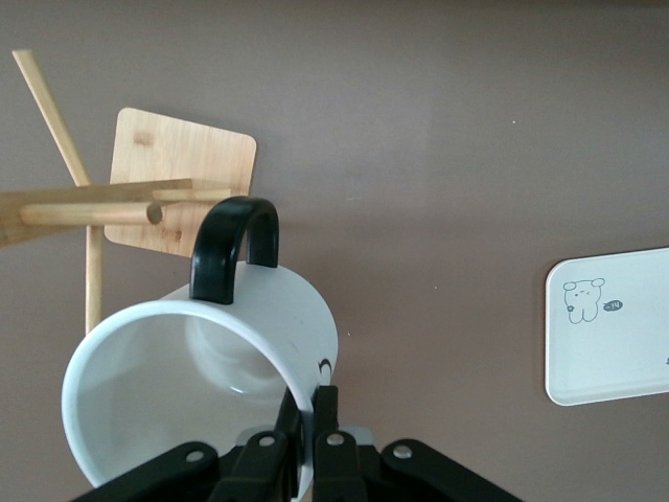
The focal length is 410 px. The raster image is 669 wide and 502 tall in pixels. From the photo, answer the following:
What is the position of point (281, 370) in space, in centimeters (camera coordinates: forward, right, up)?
(13.8, -1.9, -3.9)

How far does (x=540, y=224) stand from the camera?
1.752 ft

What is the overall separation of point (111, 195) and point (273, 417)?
179 millimetres

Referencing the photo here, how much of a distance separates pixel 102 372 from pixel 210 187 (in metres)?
0.355

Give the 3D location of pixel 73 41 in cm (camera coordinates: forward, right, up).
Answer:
(45.1, -29.7, 24.1)

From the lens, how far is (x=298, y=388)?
0.140 metres

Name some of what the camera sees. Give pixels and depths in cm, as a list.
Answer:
- cup (188, 366): 21.2 cm
- wooden peg (94, 215): 18.3 cm

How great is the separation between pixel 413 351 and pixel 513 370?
0.151 meters

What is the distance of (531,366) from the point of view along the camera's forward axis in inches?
22.62

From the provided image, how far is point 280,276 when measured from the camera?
7.53 inches

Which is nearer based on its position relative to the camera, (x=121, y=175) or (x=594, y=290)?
(x=121, y=175)

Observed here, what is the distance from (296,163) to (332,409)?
395 millimetres

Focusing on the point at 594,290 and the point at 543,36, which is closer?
the point at 543,36

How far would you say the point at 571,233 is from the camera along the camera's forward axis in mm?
540

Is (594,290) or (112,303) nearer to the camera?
(112,303)

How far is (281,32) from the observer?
465 millimetres

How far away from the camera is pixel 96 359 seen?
0.153 m

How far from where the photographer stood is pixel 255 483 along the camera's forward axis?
0.301 ft
